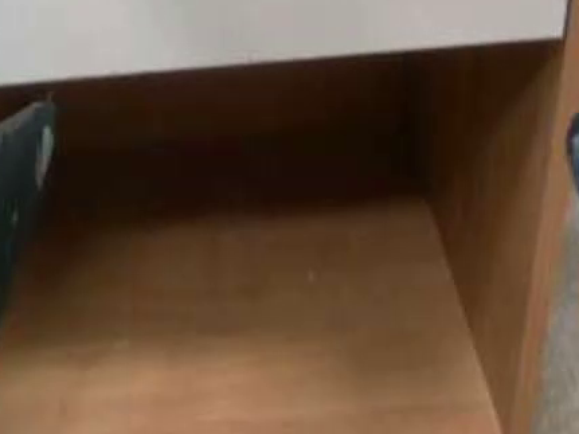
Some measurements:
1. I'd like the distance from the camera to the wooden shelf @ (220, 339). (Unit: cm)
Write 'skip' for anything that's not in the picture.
about 50.5 cm
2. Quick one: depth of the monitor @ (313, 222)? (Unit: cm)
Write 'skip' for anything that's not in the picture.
skip
